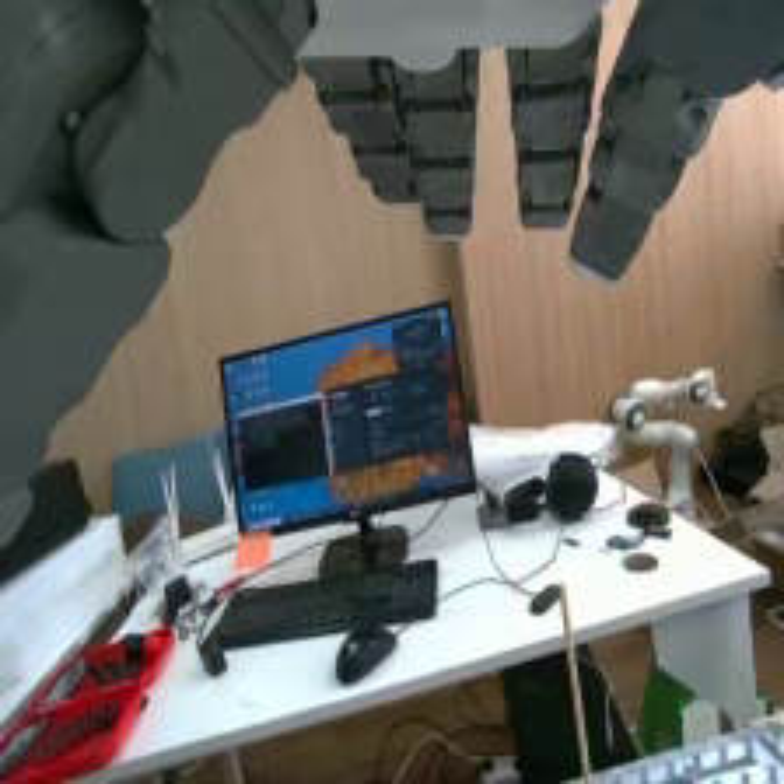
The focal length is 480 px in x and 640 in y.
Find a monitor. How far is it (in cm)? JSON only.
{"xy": [358, 421], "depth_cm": 107.8}
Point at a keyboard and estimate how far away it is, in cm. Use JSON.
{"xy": [411, 593], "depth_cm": 89.3}
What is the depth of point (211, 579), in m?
1.186
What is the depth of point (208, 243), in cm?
267.9
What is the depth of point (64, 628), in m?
1.056
